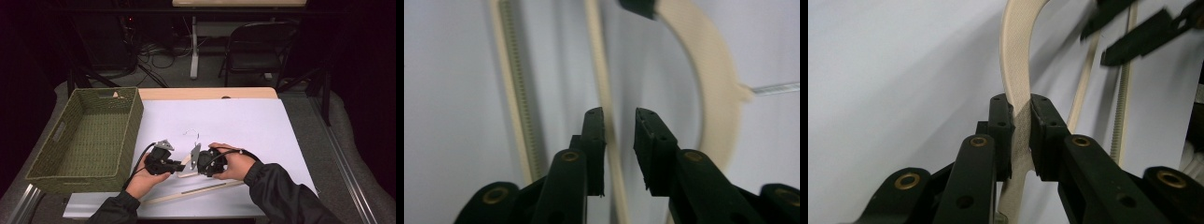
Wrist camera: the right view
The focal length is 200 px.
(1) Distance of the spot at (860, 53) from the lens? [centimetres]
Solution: 13.5 cm.
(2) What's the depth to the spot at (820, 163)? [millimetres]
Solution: 109 mm.
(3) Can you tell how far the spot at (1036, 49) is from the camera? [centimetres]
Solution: 17.9 cm.
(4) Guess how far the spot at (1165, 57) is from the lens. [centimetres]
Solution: 23.0 cm.
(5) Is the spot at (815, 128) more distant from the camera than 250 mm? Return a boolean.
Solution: False
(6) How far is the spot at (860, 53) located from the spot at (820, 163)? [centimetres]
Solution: 7.2 cm.
